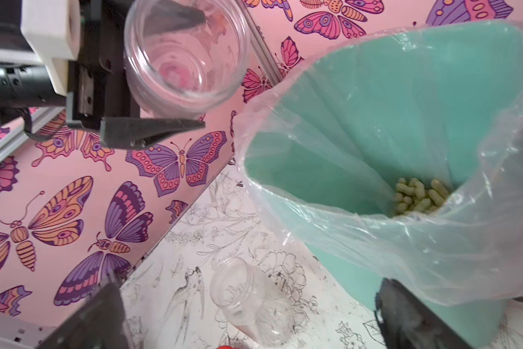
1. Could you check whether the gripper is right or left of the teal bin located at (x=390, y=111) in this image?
left
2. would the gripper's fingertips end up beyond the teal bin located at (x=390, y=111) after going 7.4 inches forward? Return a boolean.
False
